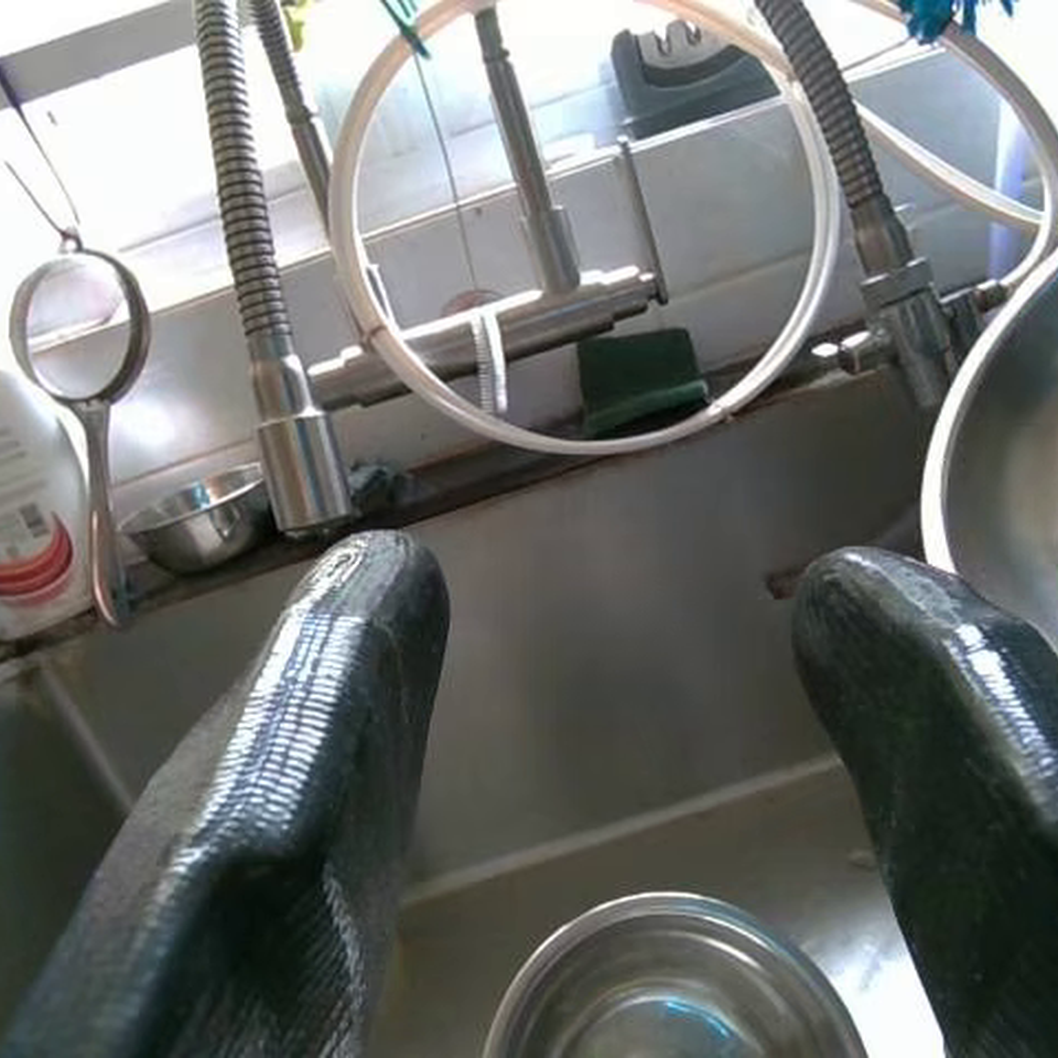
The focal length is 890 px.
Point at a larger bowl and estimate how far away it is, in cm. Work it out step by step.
Pixel: (662, 979)
Edge pixels: (516, 974), (825, 974)
Size in the image = 825 - 516 = 309 px
Real size ≈ 12.5 cm
Depth = focal length * real size / size in the image = 890 * 12.5 / 309 = 36.0 cm
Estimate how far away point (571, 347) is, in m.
0.470
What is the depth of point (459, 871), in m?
0.516
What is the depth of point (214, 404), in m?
0.477
